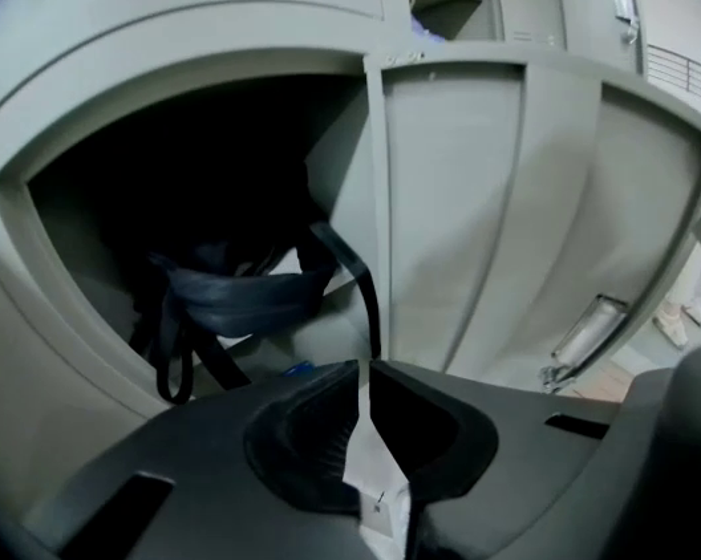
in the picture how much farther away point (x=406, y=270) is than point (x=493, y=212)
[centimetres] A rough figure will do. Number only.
9
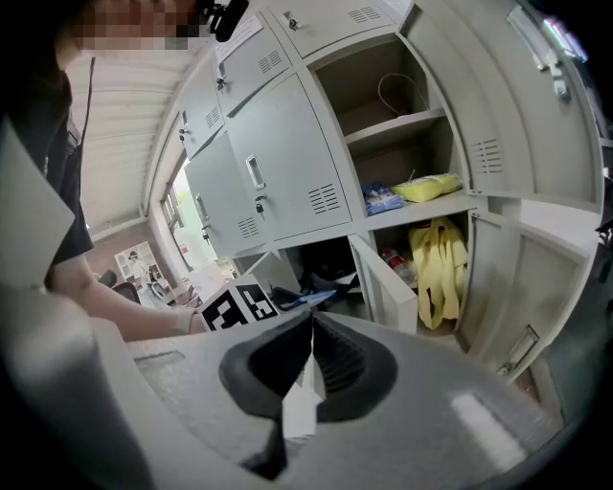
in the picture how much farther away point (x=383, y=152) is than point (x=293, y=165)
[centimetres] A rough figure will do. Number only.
21
